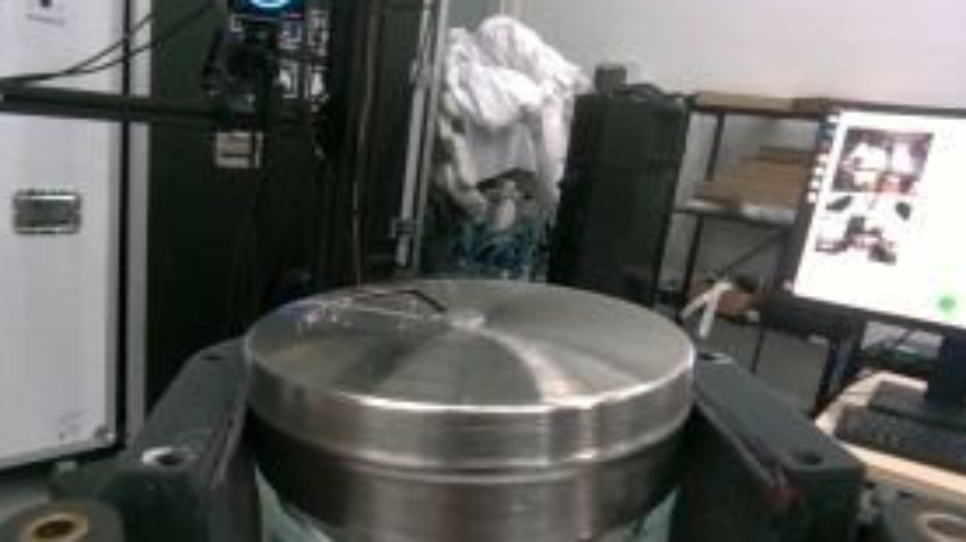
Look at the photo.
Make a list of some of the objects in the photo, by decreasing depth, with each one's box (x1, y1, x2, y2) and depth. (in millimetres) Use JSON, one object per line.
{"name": "cardboard box", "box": [693, 182, 742, 206], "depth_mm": 2886}
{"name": "cardboard box", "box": [693, 91, 791, 112], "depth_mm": 2779}
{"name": "cardboard box", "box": [735, 157, 808, 206], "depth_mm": 2700}
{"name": "cardboard box", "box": [752, 147, 816, 171], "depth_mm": 2684}

